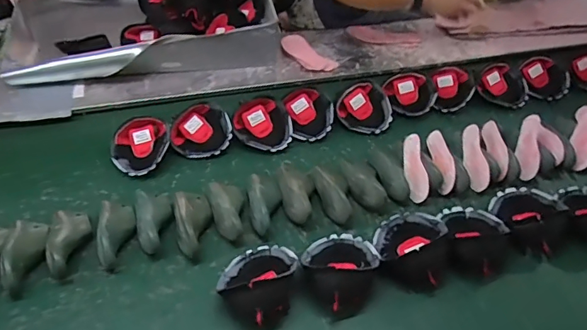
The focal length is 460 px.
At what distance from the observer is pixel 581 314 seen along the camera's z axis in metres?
0.77

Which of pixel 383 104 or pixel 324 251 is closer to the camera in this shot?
pixel 324 251

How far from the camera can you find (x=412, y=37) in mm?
1249

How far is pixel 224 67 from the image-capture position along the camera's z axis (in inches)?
44.40

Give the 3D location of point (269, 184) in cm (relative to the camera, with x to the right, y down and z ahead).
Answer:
(-4.5, 3.7, 85.5)

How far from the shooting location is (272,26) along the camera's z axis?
1.09 meters

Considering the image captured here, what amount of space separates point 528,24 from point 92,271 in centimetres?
125.0

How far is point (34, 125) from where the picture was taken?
38.82 inches

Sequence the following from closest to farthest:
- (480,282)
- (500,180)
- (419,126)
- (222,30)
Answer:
(480,282) < (500,180) < (419,126) < (222,30)

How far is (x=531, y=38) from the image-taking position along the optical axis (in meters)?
1.27

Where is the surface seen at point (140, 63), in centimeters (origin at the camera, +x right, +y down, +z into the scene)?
(-34.7, -22.9, 104.4)

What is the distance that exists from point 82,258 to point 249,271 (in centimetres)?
28.0

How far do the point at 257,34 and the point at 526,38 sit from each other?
0.76 m

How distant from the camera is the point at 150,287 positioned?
731mm

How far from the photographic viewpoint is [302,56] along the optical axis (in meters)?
1.15

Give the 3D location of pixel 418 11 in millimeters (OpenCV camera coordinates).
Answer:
(312, -383, 1150)

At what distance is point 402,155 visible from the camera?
3.092 feet

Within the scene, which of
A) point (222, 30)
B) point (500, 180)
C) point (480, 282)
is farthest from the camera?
point (222, 30)

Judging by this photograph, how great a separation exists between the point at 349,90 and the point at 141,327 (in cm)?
64.4

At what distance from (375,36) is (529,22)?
1.426 feet

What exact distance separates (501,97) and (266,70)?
0.58 m

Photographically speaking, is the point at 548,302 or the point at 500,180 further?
the point at 500,180
